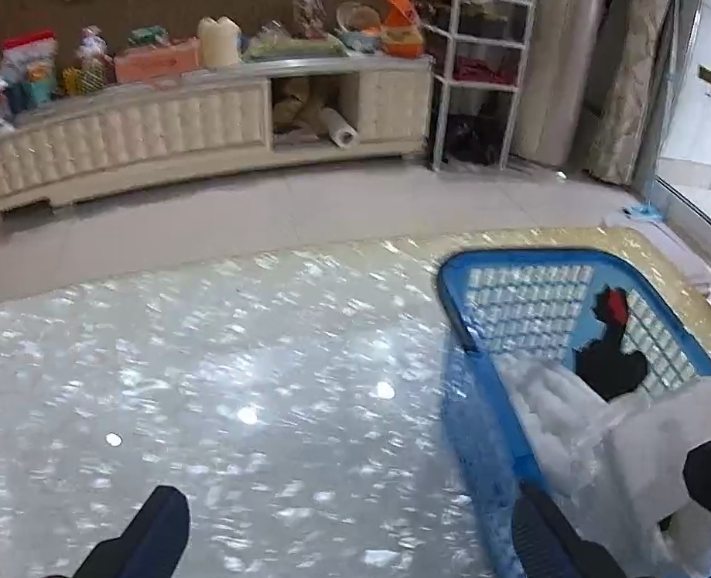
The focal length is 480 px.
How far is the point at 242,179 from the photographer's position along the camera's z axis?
162.3cm

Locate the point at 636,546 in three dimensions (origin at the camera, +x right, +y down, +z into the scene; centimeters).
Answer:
(15.0, 12.8, 19.0)

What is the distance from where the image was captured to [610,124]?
1714 mm

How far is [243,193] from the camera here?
5.069 feet

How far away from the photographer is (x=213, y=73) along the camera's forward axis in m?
1.358

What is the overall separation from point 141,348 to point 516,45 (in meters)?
1.640

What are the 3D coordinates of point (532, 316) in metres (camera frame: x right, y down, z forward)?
(0.144, 0.020, 0.367)

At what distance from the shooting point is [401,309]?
48.0cm

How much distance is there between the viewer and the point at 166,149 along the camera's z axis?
4.864ft

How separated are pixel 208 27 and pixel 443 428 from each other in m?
1.401

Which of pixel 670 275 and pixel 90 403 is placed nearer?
pixel 90 403

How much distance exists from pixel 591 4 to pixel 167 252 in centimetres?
176.5

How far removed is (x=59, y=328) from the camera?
43.6cm

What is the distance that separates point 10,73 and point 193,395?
60.51 inches

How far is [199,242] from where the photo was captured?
4.324 feet

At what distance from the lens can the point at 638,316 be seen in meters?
0.328

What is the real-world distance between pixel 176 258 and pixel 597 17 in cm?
177.3

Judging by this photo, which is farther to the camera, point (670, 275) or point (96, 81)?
point (96, 81)

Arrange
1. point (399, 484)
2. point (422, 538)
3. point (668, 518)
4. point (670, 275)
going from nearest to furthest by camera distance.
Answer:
point (668, 518)
point (422, 538)
point (399, 484)
point (670, 275)

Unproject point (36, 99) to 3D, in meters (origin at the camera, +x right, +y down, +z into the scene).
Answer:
(-1.023, -0.670, 1.212)

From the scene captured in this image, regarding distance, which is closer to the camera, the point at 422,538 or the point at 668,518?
the point at 668,518

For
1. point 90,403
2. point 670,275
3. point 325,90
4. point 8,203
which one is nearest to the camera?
point 90,403

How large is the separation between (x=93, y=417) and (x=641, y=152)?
7.195 feet
